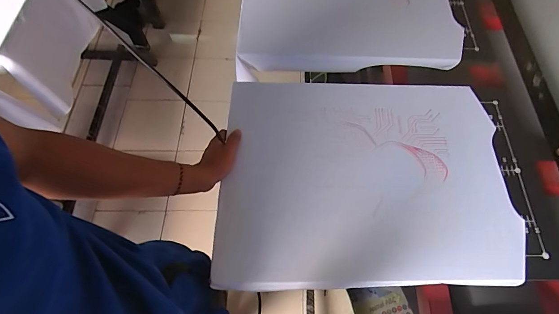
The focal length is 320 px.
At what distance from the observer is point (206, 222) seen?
1.553 metres

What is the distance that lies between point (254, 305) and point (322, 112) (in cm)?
95.5

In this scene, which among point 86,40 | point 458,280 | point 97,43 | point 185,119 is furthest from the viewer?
point 97,43

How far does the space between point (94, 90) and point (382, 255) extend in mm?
2058

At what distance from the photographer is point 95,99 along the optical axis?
201.5cm

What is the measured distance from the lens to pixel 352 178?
58.8cm

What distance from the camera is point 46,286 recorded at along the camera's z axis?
0.238 metres

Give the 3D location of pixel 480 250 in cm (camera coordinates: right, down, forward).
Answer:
(34.1, 16.0, 50.3)

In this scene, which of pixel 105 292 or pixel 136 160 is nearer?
pixel 105 292

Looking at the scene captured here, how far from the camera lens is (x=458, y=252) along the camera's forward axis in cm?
50.6

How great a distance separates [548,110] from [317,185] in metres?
0.574

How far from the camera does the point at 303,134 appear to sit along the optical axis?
636mm

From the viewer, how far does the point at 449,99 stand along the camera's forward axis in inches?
25.41

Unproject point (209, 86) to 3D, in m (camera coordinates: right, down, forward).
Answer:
(-0.414, -0.427, 1.985)

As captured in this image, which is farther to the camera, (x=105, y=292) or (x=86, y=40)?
(x=86, y=40)

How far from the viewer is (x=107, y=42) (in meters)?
2.174

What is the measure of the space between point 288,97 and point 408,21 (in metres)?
0.396

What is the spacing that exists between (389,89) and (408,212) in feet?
0.899

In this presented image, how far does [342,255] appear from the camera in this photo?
51.5 centimetres

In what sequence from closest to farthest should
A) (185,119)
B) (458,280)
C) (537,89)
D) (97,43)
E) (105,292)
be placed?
(105,292) → (458,280) → (537,89) → (185,119) → (97,43)

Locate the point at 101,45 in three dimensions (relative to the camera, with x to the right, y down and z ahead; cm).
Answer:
(-112.9, -71.0, 217.9)

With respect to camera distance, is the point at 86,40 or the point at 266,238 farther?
the point at 86,40

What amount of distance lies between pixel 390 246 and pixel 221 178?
1.035 feet
